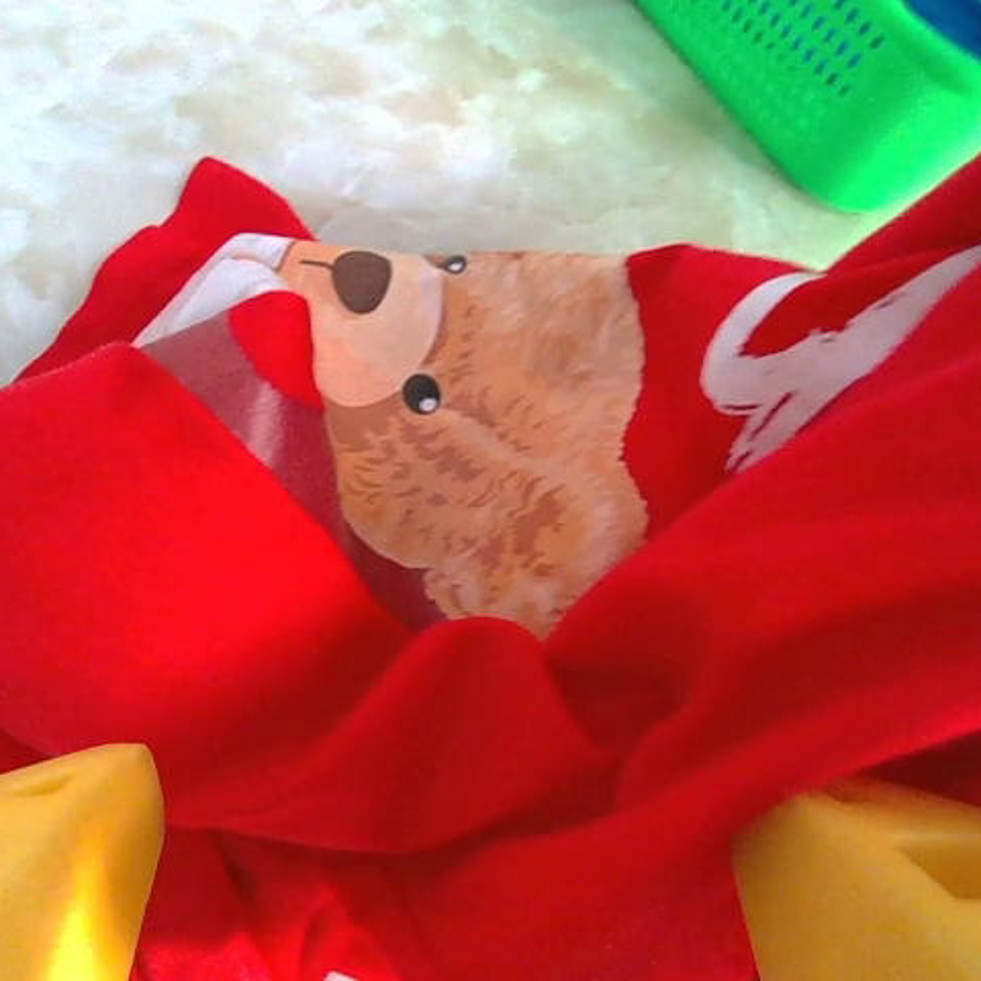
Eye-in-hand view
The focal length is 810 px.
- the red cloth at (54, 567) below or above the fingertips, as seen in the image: above
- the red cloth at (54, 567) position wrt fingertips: left by 3 in / up by 0 in / forward by 2 in
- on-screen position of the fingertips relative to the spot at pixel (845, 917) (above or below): above
